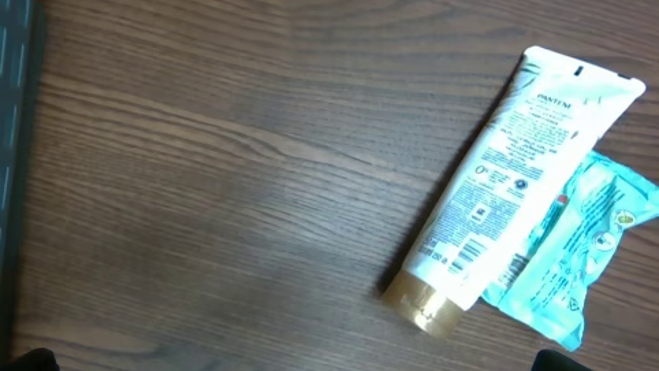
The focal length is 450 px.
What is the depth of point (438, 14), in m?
0.32
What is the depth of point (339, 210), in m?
0.31
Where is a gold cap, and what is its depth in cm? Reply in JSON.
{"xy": [424, 303], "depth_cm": 27.2}
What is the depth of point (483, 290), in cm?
27.5
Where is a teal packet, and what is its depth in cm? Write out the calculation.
Pixel: (577, 249)
Opposite edges: (528, 324), (635, 172)
Size in the image = √((635 − 528)² + (324 − 172)²) = 186 px
Actual size ≈ 11.8 cm
Distance from the camera = focal length × actual size / size in the image = 450 × 11.8 / 186 = 28.5 cm
